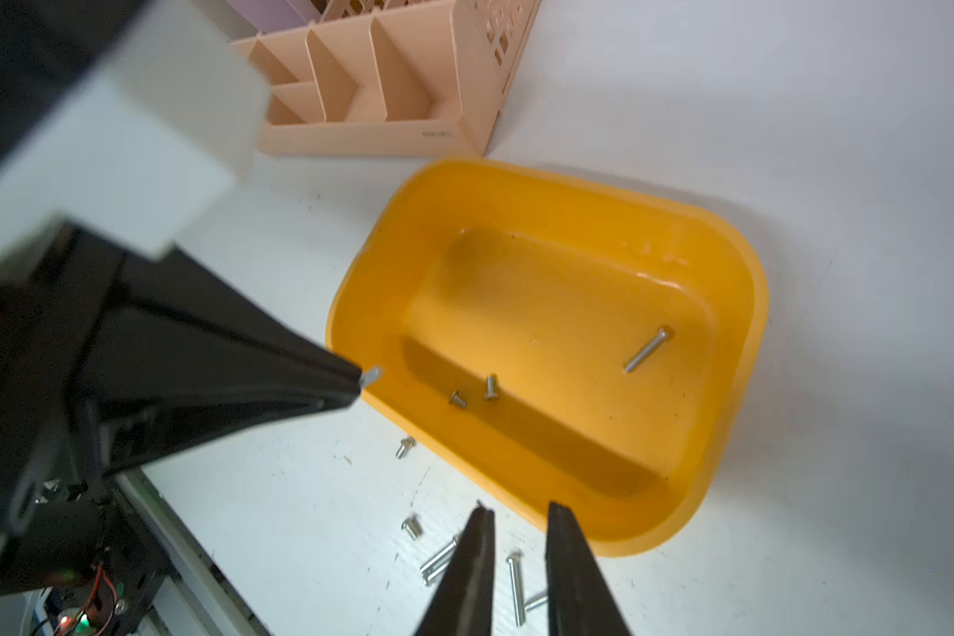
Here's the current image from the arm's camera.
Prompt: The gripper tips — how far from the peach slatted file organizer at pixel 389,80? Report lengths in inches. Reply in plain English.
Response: From the fingertips, the distance to the peach slatted file organizer at pixel 389,80 comes to 14.4 inches.

